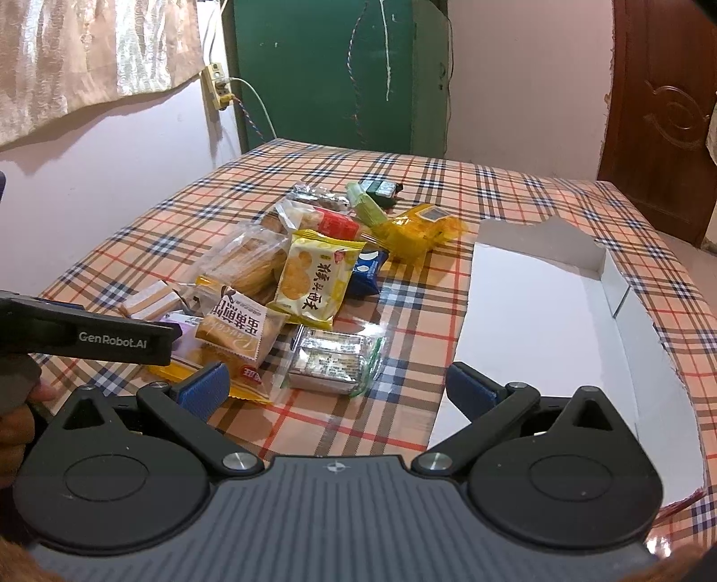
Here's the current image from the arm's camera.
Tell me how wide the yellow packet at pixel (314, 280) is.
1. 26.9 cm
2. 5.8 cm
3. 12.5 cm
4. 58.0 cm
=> 2
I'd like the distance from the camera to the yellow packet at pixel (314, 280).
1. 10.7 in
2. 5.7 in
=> 1
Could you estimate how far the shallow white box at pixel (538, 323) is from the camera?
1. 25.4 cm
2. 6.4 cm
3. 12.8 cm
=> 1
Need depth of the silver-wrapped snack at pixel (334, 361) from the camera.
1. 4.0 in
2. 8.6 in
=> 2
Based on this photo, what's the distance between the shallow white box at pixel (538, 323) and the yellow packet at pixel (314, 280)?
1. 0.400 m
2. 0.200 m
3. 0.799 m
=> 2
